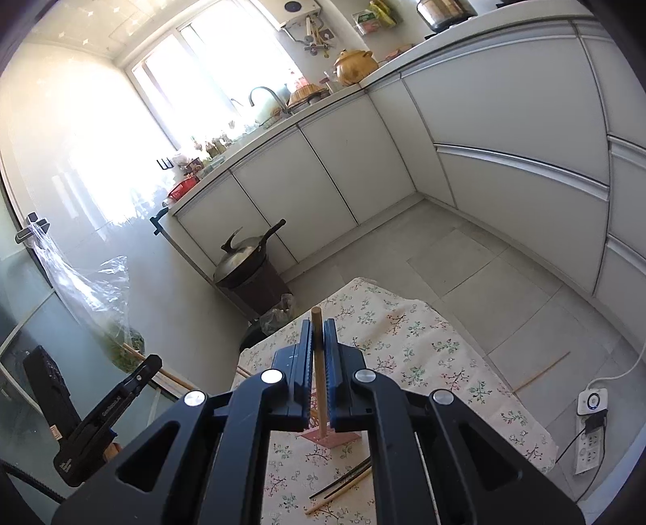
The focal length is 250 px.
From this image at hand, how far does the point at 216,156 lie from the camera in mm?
1560

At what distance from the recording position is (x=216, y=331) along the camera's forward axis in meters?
1.033

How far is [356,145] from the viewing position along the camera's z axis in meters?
1.158

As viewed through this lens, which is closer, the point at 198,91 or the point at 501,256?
the point at 501,256

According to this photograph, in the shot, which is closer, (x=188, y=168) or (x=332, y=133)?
(x=332, y=133)

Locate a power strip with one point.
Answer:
(592, 408)

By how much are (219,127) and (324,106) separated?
0.929 metres

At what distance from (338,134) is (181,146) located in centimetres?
126.9

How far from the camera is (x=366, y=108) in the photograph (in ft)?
3.501

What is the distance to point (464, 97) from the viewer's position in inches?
19.21

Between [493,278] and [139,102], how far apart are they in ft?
8.078

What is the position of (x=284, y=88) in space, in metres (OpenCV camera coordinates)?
(-0.236, -1.222, 1.369)

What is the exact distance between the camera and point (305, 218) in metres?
1.311

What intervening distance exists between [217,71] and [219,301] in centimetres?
167.3

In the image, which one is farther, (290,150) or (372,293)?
(290,150)

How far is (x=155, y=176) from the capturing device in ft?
3.773

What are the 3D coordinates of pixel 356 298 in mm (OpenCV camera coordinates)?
(99, 83, 649)

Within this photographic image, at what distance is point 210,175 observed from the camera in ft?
3.631
